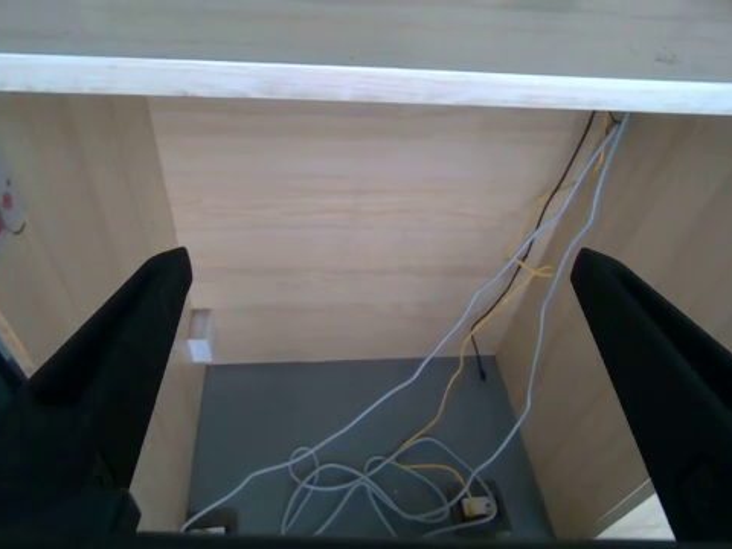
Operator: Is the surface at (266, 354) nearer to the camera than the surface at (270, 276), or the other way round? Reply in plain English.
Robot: It looks like the surface at (270, 276) is nearer.
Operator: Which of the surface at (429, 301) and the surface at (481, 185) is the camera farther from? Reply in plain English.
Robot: That's the surface at (429, 301).
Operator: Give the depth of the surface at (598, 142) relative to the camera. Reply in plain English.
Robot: It's roughly 84.3 cm from the lens.
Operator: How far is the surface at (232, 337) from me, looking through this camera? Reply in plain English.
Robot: I'd say 110.3 cm.
